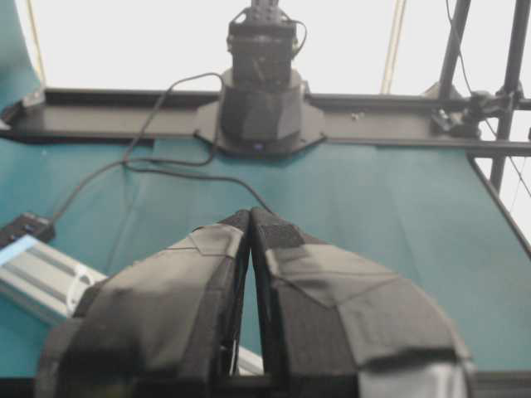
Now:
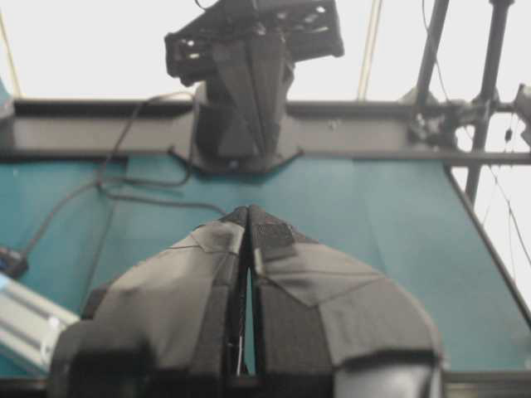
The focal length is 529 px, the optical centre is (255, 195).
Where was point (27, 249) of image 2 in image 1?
[55, 216]
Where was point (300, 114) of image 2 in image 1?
[323, 105]
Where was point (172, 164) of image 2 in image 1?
[197, 146]
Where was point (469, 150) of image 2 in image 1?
[493, 140]
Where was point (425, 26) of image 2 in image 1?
[449, 19]
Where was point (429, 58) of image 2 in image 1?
[452, 51]
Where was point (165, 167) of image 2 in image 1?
[190, 149]
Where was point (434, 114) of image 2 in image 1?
[457, 108]
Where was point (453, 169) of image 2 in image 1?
[477, 159]
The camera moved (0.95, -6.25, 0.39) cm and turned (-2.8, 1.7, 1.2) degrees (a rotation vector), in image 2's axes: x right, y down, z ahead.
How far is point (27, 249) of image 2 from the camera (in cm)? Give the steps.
In image 1: (55, 216)
Lens distortion: small
With the camera's turn undone = (55, 216) rotated by (2.8, -1.7, -1.2) degrees = (37, 195)
Parallax in y = 195 - 249 = -54 px
Pixels from centre = 195 - 195 = 0 px
Depth = (focal length · move down - pixels from centre · move ahead) / parallax = (529 · (-6.25) - 0 · 0.39) / (-54) = (-3306.25 - 0) / (-54) = -3306.25 / (-54) = 61.2 cm
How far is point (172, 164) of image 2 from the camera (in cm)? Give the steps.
In image 1: (197, 146)
Lens distortion: small
With the camera's turn undone = (197, 146) rotated by (2.8, -1.7, -1.2) degrees = (179, 121)
Parallax in y = 121 - 164 = -43 px
Pixels from centre = 121 - 195 = -74 px
Depth = (focal length · move down - pixels from centre · move ahead) / parallax = (529 · (-6.25) - (-74) · 0.39) / (-43) = (-3306.25 - (-28.86)) / (-43) = -3277.39 / (-43) = 76.2 cm
